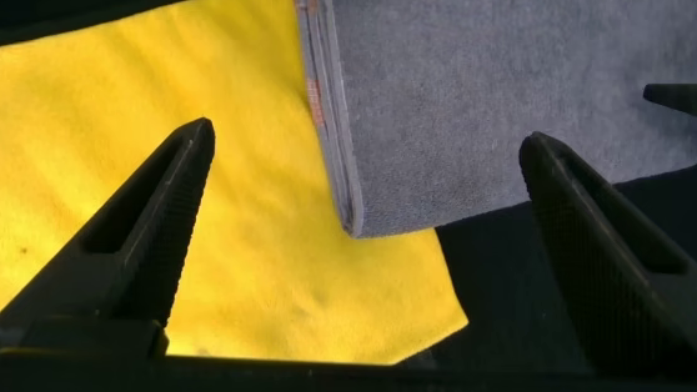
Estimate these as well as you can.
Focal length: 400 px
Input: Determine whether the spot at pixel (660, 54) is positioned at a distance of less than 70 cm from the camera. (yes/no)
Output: yes
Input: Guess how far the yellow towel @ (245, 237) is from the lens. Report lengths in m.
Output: 0.258 m
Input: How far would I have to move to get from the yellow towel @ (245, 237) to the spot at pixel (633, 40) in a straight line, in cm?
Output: 32.3 cm
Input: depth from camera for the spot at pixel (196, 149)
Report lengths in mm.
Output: 109 mm
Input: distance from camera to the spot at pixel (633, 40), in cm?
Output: 31.3 cm
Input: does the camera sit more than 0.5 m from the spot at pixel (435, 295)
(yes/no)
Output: no
